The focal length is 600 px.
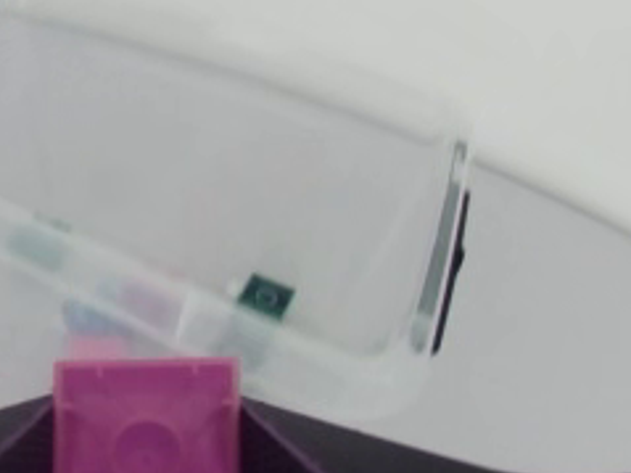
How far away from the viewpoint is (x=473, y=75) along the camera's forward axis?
53.8 centimetres

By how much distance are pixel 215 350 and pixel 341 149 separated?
38.9 centimetres

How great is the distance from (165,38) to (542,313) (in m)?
0.452

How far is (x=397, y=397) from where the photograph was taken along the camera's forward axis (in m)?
0.173

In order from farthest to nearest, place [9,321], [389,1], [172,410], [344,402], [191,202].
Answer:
1. [389,1]
2. [191,202]
3. [9,321]
4. [344,402]
5. [172,410]

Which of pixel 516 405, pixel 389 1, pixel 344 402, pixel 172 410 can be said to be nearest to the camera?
pixel 172 410

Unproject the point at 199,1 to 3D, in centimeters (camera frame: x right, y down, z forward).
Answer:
(-10.6, -23.5, 55.9)

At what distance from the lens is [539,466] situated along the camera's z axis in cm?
36.1

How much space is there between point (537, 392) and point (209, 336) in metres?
0.314

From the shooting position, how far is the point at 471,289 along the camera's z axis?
460mm

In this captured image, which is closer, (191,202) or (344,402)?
(344,402)

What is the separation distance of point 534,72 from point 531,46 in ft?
0.084

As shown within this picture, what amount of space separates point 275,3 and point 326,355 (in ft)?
1.483

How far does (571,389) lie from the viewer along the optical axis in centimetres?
41.4

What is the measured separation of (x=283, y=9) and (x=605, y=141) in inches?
13.21

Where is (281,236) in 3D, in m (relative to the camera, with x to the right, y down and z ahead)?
(-0.025, 0.000, 0.448)

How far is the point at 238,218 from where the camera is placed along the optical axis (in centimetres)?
44.9

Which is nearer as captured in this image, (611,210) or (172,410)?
(172,410)

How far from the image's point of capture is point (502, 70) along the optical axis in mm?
526

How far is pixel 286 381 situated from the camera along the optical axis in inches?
6.69

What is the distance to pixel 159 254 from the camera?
0.402 meters

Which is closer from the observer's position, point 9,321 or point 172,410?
point 172,410

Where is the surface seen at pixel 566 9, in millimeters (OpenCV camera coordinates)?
(230, -193, 470)
